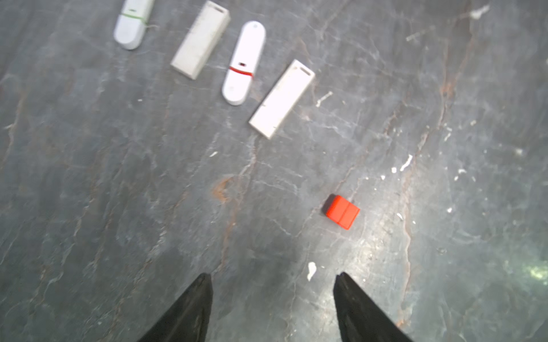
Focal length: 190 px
Question: Based on the photo, is the red cover located at x=342, y=212 too wide to grip with fingers that open to 3.4 cm?
Answer: No.

Question: with the red cover located at x=342, y=212 as reference, is the white drives located at x=281, y=99 up or down in the image
Answer: Up.

Question: From this view, does the white drives located at x=281, y=99 appear narrower than 0.9 cm?
Answer: No.

